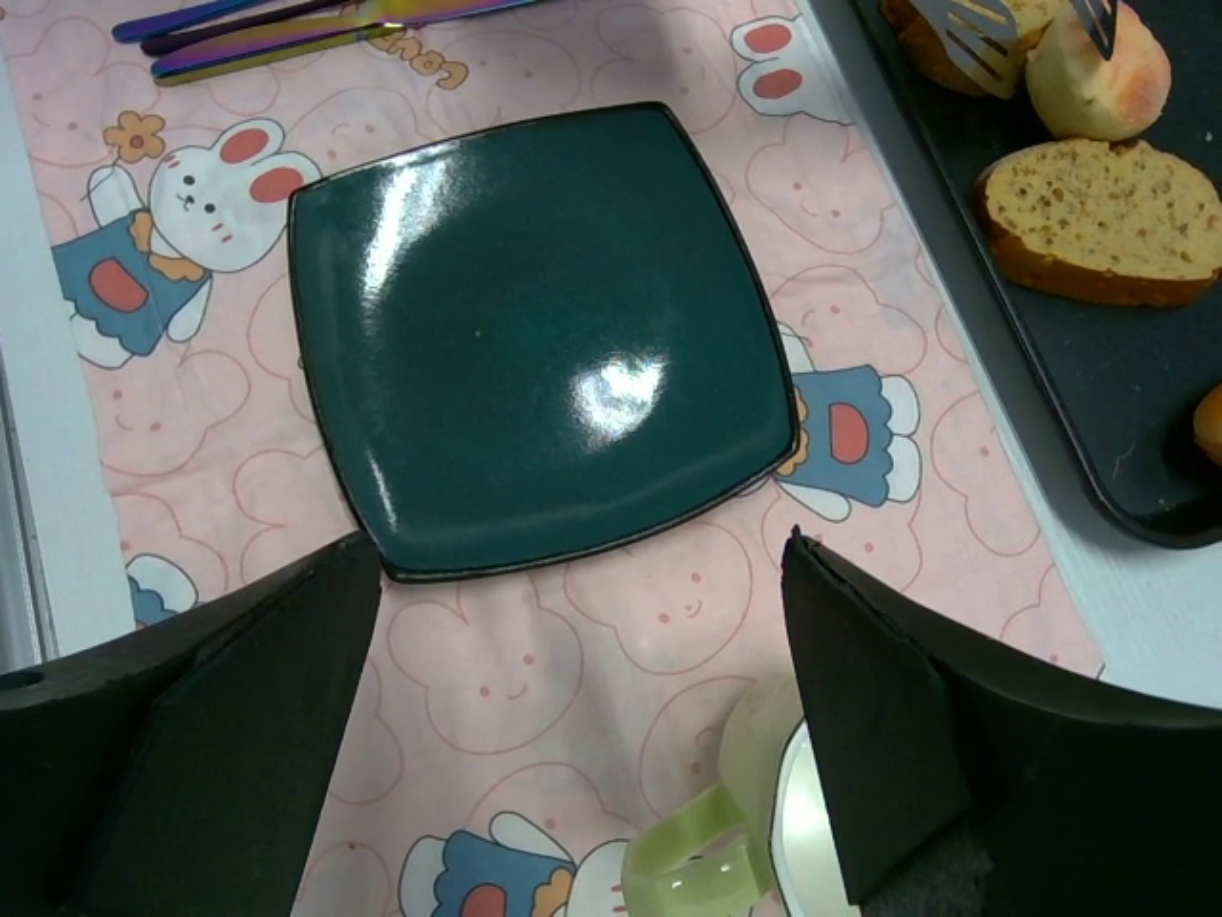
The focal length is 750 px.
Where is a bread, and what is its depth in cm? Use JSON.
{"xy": [1093, 220], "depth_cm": 32.2}
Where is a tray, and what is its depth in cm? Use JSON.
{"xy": [1127, 373], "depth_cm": 33.0}
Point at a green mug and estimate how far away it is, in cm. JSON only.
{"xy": [766, 816], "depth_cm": 18.2}
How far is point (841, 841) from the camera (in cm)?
11.4
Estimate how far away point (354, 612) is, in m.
0.134
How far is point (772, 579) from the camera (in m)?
0.302
